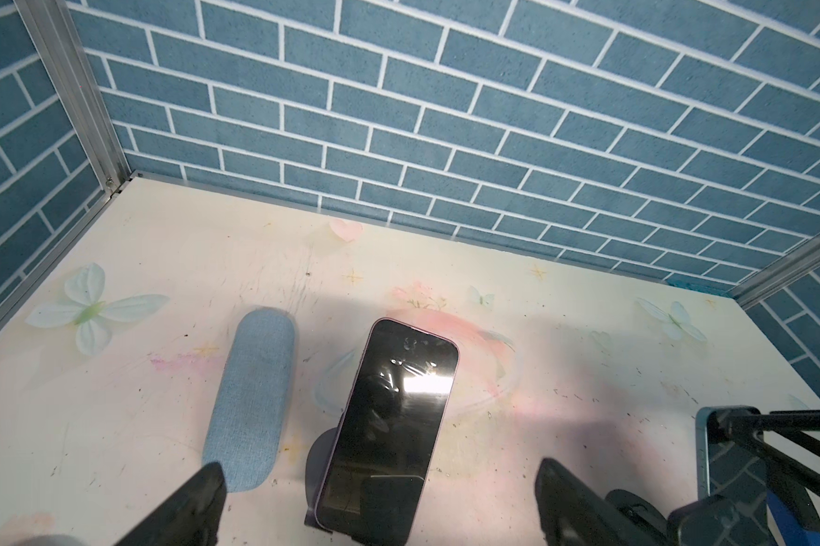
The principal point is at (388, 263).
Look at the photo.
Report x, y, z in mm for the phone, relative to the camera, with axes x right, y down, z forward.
[8, 89, 230]
